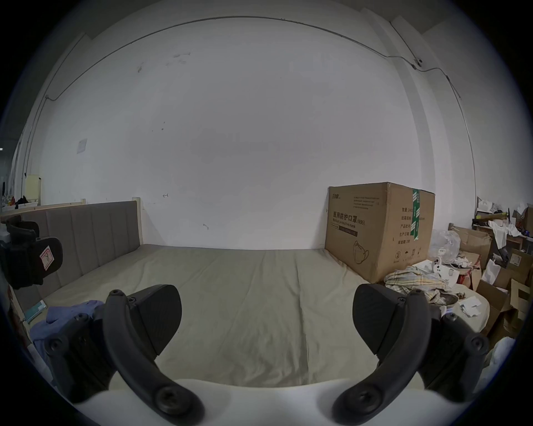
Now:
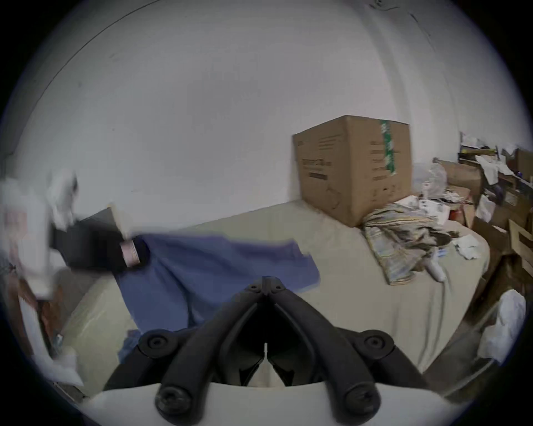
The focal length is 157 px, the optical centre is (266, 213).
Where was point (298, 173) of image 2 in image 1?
[326, 224]
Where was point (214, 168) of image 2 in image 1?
[251, 201]
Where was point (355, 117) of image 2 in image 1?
[394, 184]
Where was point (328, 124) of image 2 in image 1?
[369, 186]
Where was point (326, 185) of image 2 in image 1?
[354, 240]
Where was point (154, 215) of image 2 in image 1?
[179, 227]
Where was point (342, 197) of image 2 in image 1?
[369, 255]
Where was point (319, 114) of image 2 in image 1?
[356, 171]
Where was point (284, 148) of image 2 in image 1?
[320, 198]
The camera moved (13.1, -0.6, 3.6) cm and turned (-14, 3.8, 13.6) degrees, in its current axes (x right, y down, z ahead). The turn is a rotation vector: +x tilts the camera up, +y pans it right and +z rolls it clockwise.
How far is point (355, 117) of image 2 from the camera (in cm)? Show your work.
Same point in image 1: (394, 184)
Lens distortion: too large to triangulate
Depth by eye ~ 50.6 cm
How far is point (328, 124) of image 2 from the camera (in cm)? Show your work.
Same point in image 1: (369, 186)
Lens distortion: too large to triangulate
Depth by eye ~ 63.0 cm
